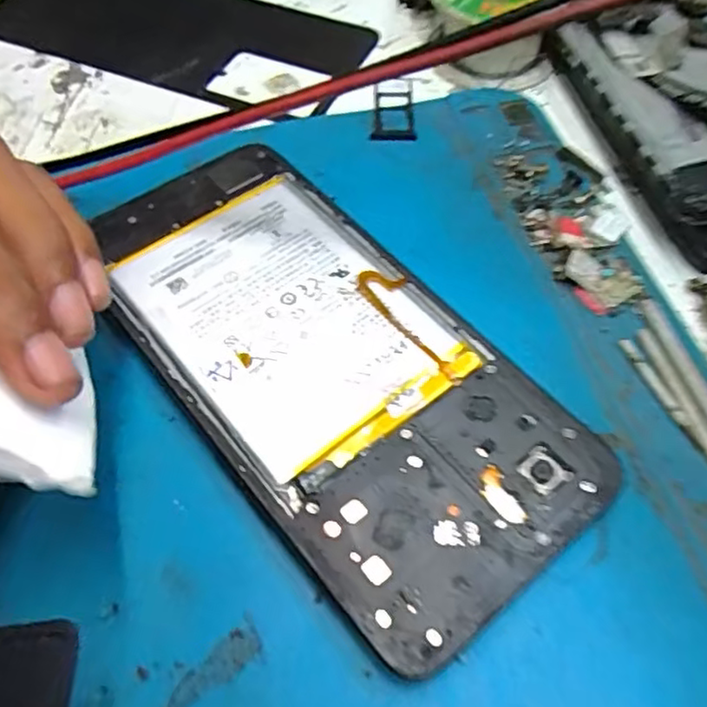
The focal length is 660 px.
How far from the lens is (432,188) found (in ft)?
0.749

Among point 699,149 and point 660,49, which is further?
point 660,49

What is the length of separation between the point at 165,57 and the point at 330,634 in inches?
9.02

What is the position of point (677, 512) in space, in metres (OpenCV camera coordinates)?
(0.081, 0.039, 0.160)

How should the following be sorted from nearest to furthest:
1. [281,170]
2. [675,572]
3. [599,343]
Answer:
[675,572]
[599,343]
[281,170]

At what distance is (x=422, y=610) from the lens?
0.472 ft

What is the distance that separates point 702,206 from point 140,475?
0.175 m

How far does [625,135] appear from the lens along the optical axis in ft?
0.703

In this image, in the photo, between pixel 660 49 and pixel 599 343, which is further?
pixel 660 49

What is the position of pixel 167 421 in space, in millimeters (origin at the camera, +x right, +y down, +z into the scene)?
(-49, 18, 182)

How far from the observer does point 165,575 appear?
0.159m

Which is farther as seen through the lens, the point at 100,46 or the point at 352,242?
the point at 100,46

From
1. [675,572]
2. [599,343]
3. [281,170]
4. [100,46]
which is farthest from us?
[100,46]

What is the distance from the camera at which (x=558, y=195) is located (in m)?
0.220

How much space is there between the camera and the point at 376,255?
200mm

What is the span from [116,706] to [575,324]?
150 millimetres

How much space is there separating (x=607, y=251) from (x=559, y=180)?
0.034 metres

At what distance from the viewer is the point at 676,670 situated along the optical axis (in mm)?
141

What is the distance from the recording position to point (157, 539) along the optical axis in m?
0.163

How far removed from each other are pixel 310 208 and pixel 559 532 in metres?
0.121

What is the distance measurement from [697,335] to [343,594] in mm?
128

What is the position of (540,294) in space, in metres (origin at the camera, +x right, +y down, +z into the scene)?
(0.057, -0.018, 0.200)

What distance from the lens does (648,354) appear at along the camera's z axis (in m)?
0.184
